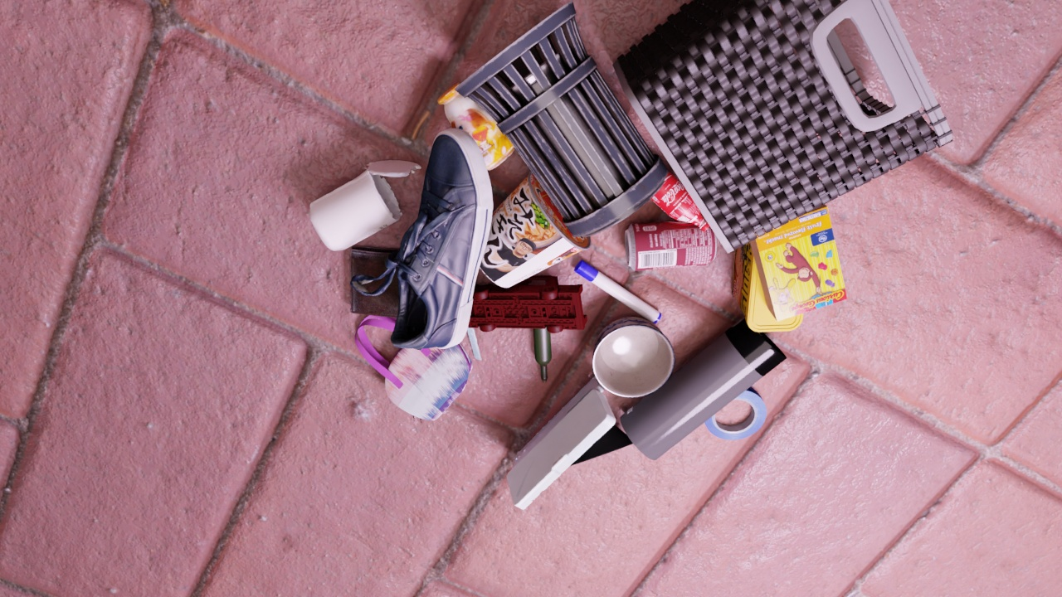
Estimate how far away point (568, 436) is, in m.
1.079
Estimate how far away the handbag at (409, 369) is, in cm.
109.5
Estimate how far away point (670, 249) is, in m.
0.989
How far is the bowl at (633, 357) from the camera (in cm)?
108.9
